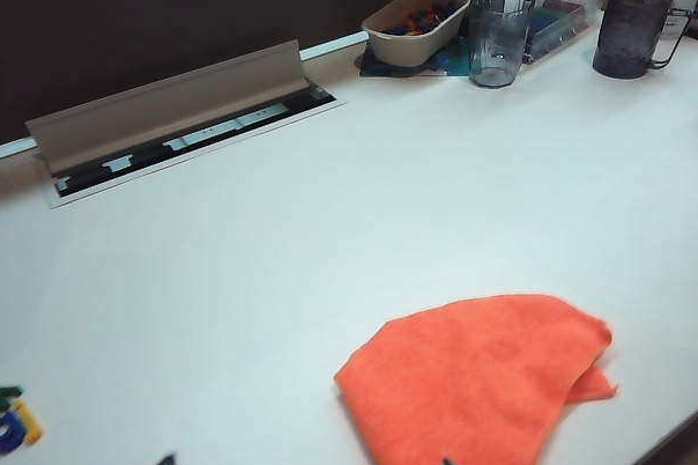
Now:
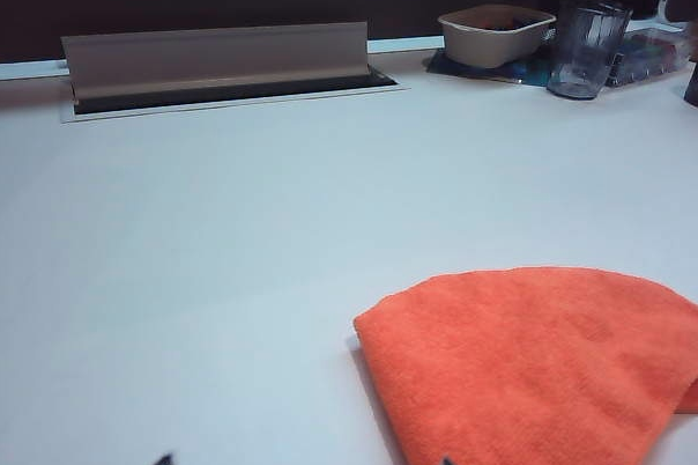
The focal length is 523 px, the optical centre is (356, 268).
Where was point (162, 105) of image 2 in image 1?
[132, 168]
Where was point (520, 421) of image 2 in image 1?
[454, 442]
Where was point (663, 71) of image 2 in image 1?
[575, 32]
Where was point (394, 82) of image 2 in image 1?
[332, 97]
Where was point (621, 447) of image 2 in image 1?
[521, 447]
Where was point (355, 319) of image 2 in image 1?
[334, 376]
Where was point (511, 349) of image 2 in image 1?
[446, 383]
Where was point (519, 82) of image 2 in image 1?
[444, 74]
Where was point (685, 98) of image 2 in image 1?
[594, 66]
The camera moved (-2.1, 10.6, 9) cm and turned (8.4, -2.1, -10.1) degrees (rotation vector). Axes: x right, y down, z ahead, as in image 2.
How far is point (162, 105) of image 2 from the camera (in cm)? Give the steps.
In image 1: (132, 168)
Lens distortion: small
With the camera's turn undone = (132, 168) rotated by (-8.4, 2.1, 10.1) degrees = (172, 212)
Disparity in y = 212 − 105 = 107 px
Pixels from centre = 212 − 268 = -56 px
Depth = (focal length × move down − pixels from centre × move ahead) ÷ disparity = (523 × 10.6 − (-56) × 9) ÷ 107 = (5543.8 − (-504)) ÷ 107 = 6047.8 ÷ 107 = 56.5 cm
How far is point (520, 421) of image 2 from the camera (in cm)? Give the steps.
In image 1: (454, 442)
Lens distortion: small
With the camera's turn undone = (454, 442) rotated by (-8.4, 2.1, 10.1) degrees = (439, 551)
Disparity in y = 551 − 421 = 130 px
Pixels from centre = 551 − 268 = 283 px
Depth = (focal length × move down − pixels from centre × move ahead) ÷ disparity = (523 × 10.6 − 283 × 9) ÷ 130 = (5543.8 − 2547) ÷ 130 = 2996.8 ÷ 130 = 23.1 cm
